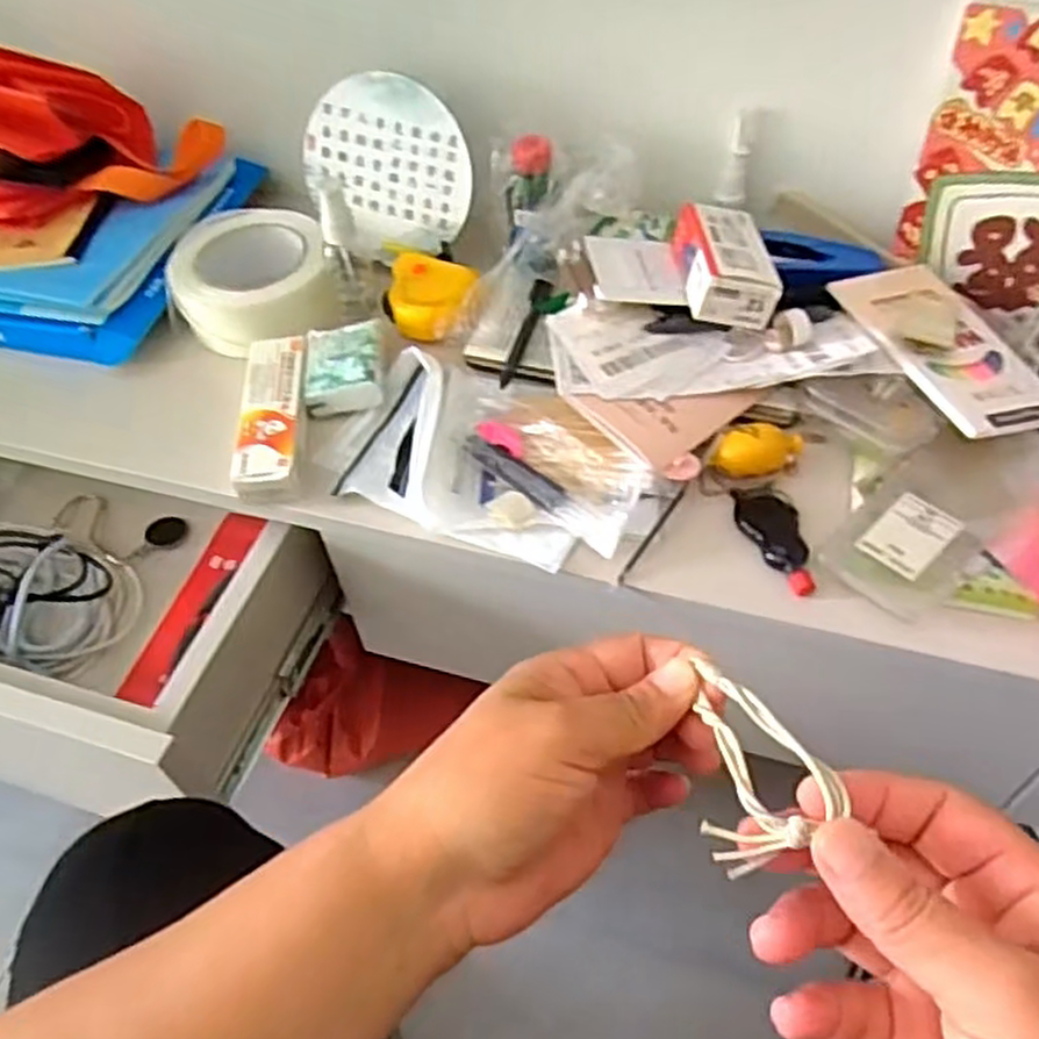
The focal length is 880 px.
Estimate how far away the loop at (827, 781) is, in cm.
26.9
